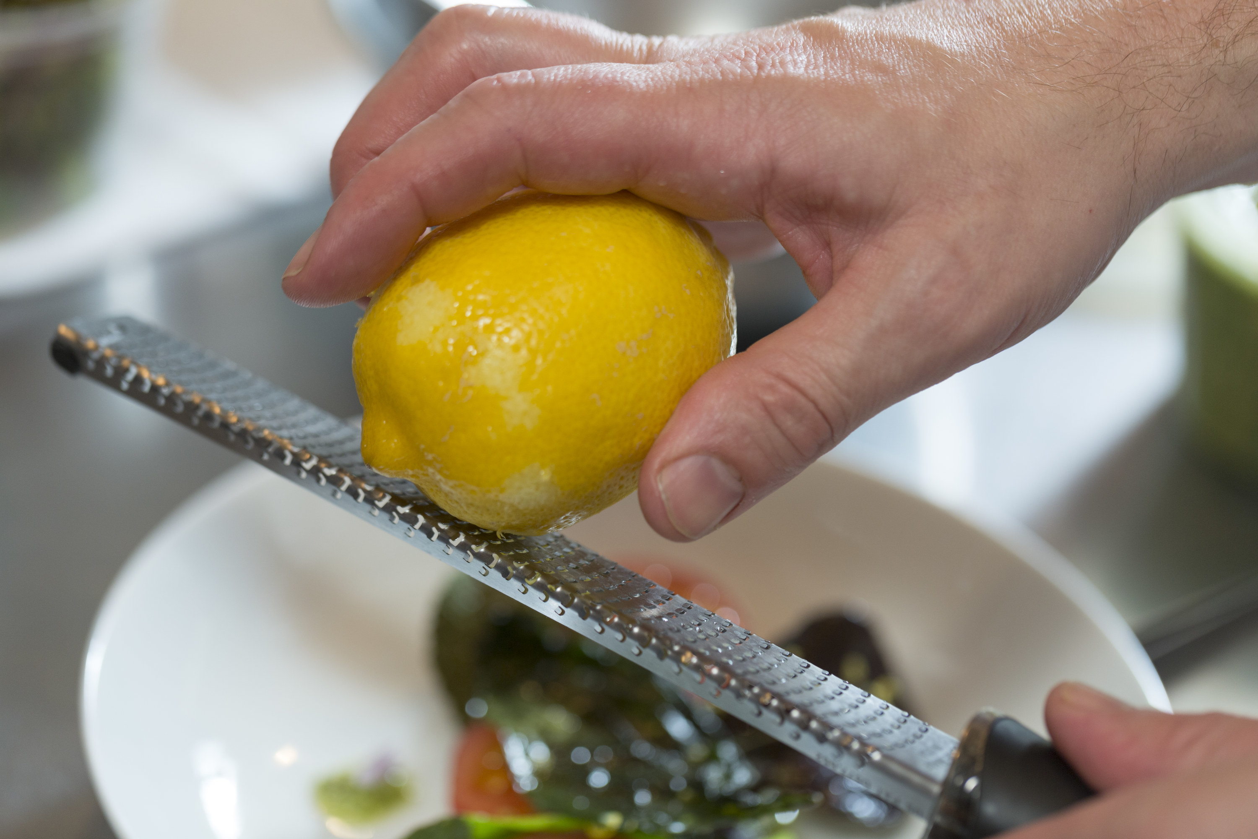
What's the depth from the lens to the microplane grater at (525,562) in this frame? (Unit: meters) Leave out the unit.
0.323
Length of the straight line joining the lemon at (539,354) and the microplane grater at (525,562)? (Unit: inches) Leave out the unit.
2.0
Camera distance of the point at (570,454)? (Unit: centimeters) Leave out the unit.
30.4
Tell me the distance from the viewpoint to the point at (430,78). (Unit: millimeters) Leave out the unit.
359
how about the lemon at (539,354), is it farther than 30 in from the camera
nope
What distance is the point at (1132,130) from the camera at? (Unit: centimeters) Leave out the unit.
33.4
